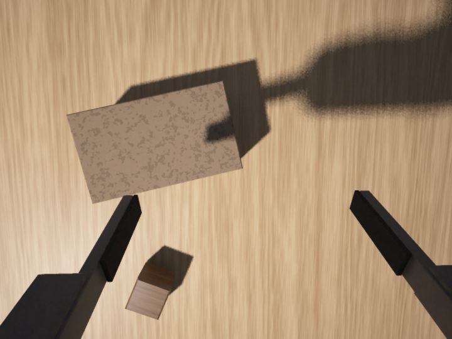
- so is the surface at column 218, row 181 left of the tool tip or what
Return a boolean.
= True
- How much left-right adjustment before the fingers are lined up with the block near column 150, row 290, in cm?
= 7.1 left
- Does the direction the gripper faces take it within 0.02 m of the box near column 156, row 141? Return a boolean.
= False
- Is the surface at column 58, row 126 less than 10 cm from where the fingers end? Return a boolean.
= False
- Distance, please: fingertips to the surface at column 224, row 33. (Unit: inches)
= 6.6
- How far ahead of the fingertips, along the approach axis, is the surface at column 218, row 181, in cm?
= 9.8
